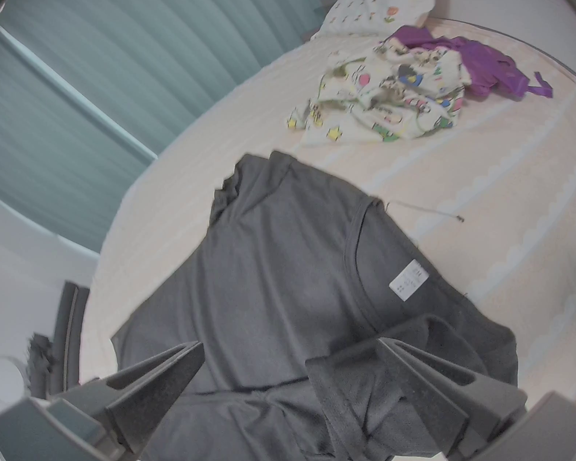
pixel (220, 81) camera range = 110 cm
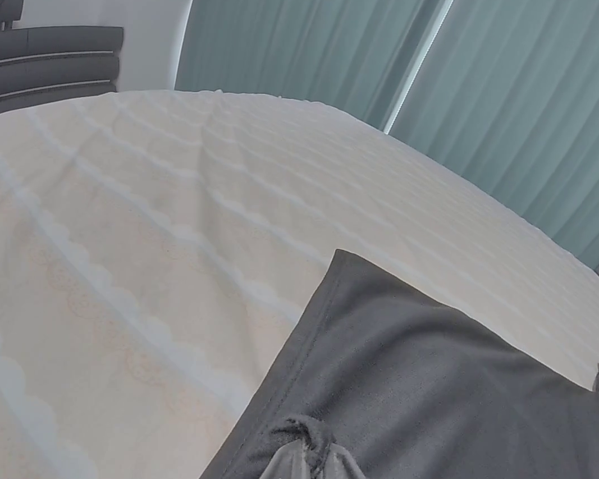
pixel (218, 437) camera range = 11 cm
